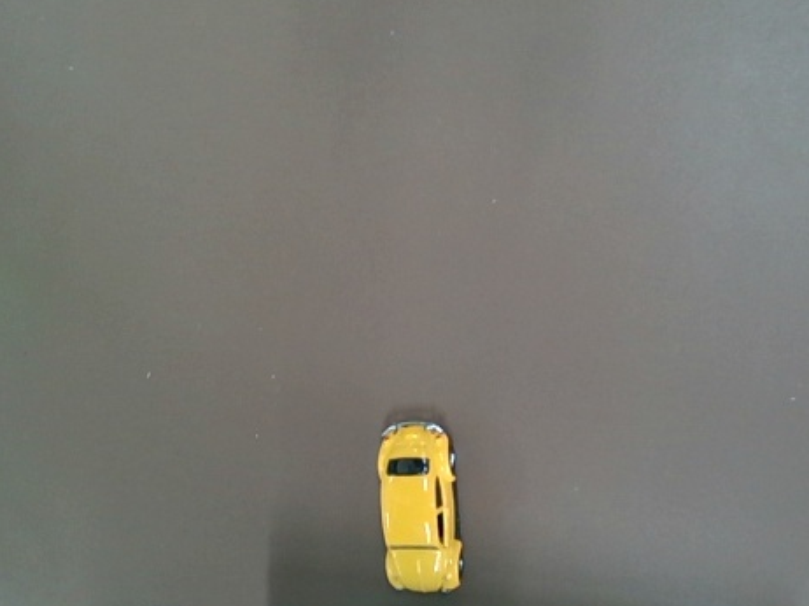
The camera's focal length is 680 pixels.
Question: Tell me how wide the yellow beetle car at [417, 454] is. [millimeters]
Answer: roughly 46 mm

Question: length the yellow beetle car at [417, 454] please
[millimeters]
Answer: roughly 104 mm

